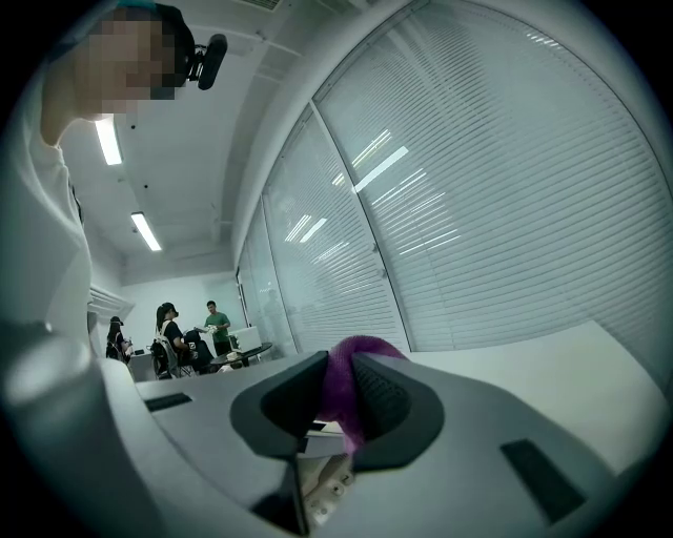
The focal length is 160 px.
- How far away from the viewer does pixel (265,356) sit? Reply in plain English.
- Measured from the camera, pixel (265,356) is 252.8 cm away.
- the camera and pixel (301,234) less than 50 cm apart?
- Nope
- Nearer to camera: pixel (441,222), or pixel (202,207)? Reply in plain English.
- Pixel (441,222) and pixel (202,207) differ in depth, and the closer of them is pixel (441,222).
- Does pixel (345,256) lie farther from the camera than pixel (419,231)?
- Yep
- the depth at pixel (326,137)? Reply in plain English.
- Pixel (326,137) has a depth from the camera of 73.5 cm.
